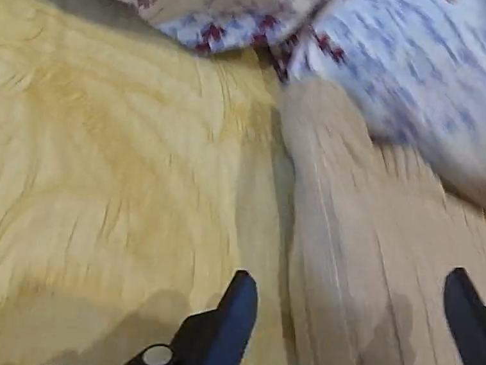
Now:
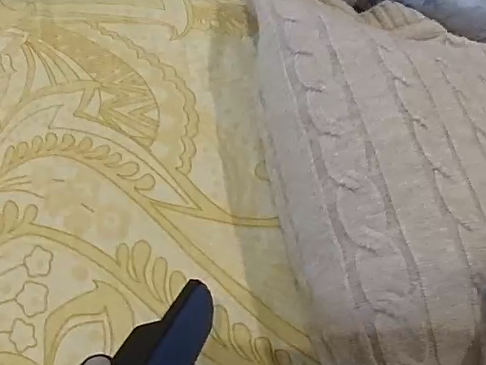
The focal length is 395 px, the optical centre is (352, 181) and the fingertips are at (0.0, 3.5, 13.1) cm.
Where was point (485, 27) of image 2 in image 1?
[474, 189]
